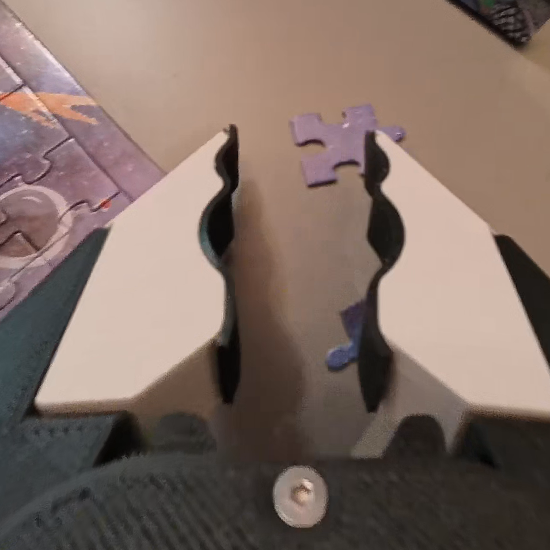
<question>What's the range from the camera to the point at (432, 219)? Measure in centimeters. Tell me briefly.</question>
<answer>Looks like 9.3 cm.</answer>
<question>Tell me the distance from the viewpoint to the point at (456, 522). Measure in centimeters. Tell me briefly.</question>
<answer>It's 5.3 cm away.</answer>
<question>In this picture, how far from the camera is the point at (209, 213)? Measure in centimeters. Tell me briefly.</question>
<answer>About 9.8 cm.</answer>
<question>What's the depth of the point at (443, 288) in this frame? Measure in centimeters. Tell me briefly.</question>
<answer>About 8.0 cm.</answer>
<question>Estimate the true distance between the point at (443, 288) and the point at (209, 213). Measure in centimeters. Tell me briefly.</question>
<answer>Looks like 4.9 cm.</answer>
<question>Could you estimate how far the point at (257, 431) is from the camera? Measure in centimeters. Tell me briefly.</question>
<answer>Around 15.3 cm.</answer>
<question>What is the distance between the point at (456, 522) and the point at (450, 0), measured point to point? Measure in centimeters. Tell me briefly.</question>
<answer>19.6 cm or so.</answer>
